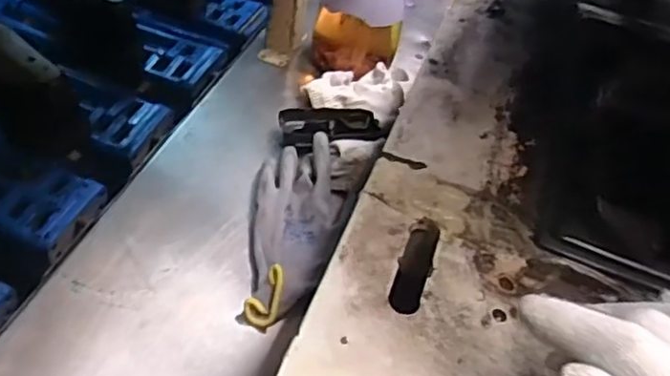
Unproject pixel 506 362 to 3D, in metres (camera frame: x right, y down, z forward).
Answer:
(0.098, 0.100, 0.407)

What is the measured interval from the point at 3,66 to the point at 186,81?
229mm

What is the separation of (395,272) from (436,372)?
0.069 meters

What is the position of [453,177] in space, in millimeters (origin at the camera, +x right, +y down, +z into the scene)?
(90, -10, 511)

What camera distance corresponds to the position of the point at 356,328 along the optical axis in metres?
0.403

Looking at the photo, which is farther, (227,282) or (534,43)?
(534,43)

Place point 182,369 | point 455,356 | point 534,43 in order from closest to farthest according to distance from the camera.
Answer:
point 455,356 < point 182,369 < point 534,43

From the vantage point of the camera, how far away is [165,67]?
0.819 m

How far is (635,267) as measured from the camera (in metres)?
0.463

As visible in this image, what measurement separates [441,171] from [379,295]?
131mm

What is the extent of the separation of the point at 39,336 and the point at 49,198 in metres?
0.175

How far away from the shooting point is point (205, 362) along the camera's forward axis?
540mm

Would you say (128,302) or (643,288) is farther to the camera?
(128,302)

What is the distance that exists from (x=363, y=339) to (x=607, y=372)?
146mm

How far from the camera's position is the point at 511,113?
57.9 centimetres

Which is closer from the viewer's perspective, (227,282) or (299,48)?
(227,282)

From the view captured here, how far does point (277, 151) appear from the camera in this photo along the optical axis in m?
0.699

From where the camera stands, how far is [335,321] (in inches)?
15.92

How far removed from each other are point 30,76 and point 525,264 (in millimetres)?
508

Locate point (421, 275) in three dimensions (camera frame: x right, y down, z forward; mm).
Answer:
(55, 55, 440)

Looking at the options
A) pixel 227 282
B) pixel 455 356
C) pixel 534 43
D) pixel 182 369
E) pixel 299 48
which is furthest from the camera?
pixel 299 48

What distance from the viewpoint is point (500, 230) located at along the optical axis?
47.7cm

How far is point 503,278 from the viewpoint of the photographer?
0.452m
